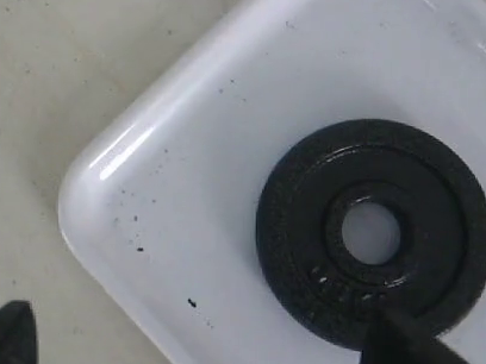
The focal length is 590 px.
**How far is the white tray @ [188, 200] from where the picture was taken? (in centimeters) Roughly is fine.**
25

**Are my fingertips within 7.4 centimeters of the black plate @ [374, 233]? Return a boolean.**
False

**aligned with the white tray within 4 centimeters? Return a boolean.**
True

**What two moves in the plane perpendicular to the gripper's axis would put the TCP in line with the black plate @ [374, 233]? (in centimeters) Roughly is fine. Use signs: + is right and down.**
7, 3

